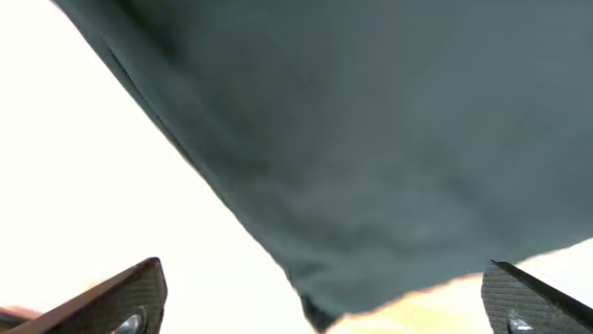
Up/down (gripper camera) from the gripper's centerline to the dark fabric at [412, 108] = up
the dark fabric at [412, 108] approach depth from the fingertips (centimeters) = 9.4
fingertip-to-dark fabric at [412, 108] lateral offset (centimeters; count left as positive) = -4.1
